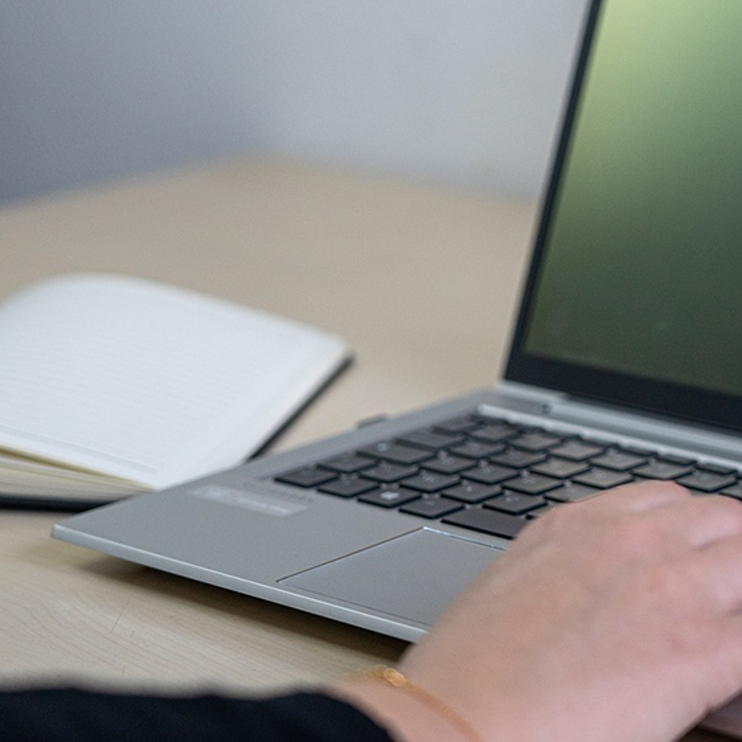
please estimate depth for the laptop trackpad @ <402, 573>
60.9 cm.

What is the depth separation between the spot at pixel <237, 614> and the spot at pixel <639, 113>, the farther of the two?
18.0 cm.

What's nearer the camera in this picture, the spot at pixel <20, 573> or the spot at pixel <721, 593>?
The spot at pixel <721, 593>.

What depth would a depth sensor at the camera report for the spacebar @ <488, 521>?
64.3 cm.

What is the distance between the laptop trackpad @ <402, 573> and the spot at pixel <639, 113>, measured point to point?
25.9 cm.

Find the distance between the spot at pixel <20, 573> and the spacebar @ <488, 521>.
15.0 cm.

